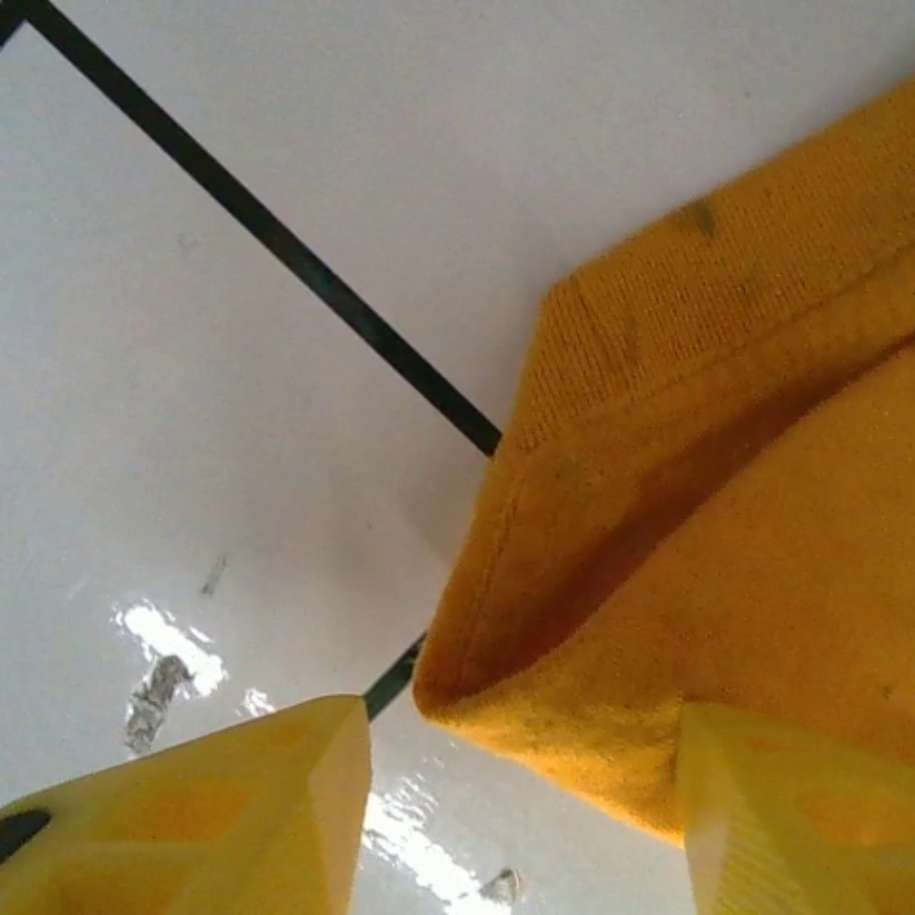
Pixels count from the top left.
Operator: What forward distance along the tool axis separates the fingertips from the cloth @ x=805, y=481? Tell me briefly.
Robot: 1.9 centimetres more.
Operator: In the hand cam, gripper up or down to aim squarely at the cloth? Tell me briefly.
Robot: Up from the camera's view.
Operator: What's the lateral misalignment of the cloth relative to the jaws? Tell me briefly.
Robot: About 3.7 centimetres to the right, I think.
